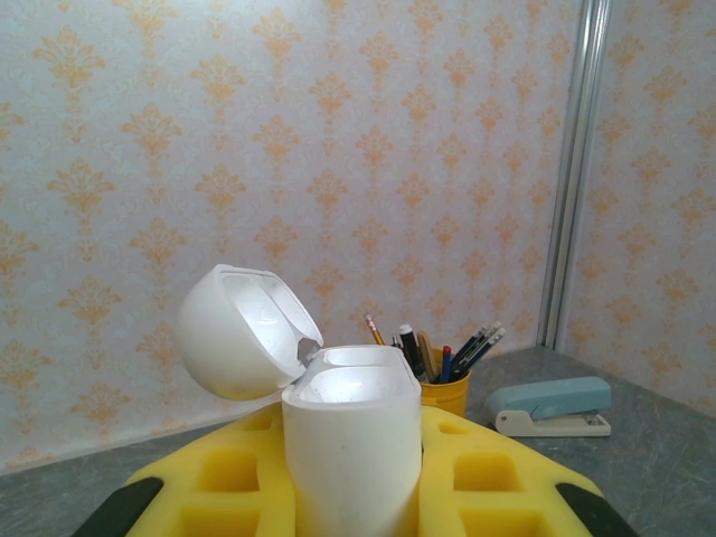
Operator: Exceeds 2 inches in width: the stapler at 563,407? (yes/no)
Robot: yes
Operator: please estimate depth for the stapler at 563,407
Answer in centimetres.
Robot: approximately 53.5 centimetres
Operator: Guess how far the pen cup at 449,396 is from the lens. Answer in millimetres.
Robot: approximately 424 millimetres
